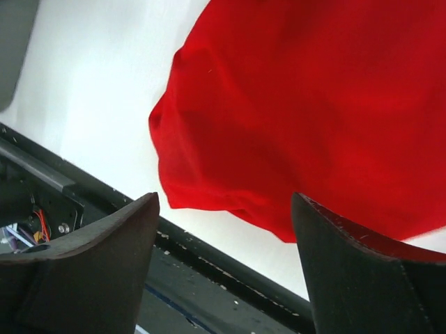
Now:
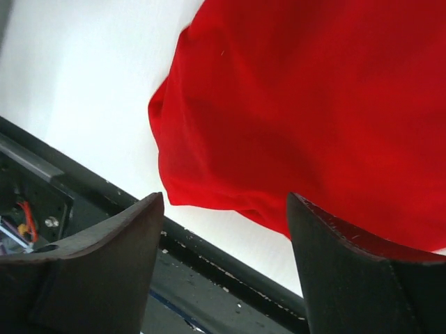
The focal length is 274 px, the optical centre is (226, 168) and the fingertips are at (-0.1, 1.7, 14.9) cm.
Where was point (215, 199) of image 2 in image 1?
[209, 201]
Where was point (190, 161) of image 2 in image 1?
[185, 167]
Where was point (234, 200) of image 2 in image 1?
[224, 200]
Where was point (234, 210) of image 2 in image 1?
[226, 210]
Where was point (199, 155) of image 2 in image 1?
[193, 161]
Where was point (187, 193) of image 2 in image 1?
[184, 197]
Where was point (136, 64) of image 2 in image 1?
[139, 79]
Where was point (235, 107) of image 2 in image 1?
[223, 118]
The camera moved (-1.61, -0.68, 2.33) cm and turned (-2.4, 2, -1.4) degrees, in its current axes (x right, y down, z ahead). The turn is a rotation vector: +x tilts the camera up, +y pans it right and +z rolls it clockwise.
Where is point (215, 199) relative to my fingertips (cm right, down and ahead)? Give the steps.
In image 1: (209, 201)
Lens distortion: small
Corrected for the turn = (209, 201) rotated by (2.4, -2, 1.4) degrees = (199, 189)
Disparity in x = 199 − 215 = -16 px
Pixels from centre = 199 − 226 = -27 px
Depth = (focal length × move right − pixels from centre × move ahead) / disparity = (274 × (-1.61) − (-27) × 2.33) / (-16) = (-441.14 − (-62.91)) / (-16) = -378.23 / (-16) = 23.6 cm
Right of the camera = (x − centre x) × depth / focal length = (215 − 226) × 23.6 / 274 = -0.9 cm
Down from the camera = (y − centre y) × depth / focal length = (199 − 168) × 23.6 / 274 = 2.7 cm
Offset = (right, down, depth) − fingertips = (-0.9, 2.7, 23.6) − (-0.1, 1.7, 14.9) = (-0.8, 1.0, 8.7) cm
Between the fingers? no
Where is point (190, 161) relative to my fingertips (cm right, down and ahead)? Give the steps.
In image 1: (185, 167)
Lens distortion: small
Corrected for the turn = (185, 167) rotated by (2.4, -2, 1.4) degrees = (175, 154)
Disparity in x = 175 − 190 = -15 px
Pixels from centre = 175 − 226 = -51 px
Depth = (focal length × move right − pixels from centre × move ahead) / disparity = (274 × (-1.61) − (-51) × 2.33) / (-15) = (-441.14 − (-118.83)) / (-15) = -322.31 / (-15) = 21.5 cm
Right of the camera = (x − centre x) × depth / focal length = (190 − 226) × 21.5 / 274 = -2.8 cm
Down from the camera = (y − centre y) × depth / focal length = (161 − 168) × 21.5 / 274 = -0.5 cm
Offset = (right, down, depth) − fingertips = (-2.8, -0.5, 21.5) − (-0.1, 1.7, 14.9) = (-2.7, -2.2, 6.6) cm
Between the fingers? no
